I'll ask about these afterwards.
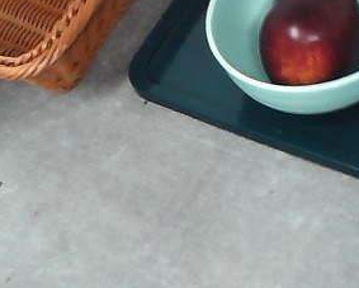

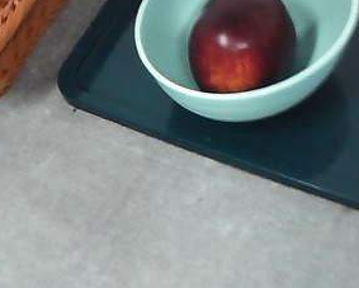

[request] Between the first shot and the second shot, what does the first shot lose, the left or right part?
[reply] Right.
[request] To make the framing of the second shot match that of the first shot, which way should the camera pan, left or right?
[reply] Left.
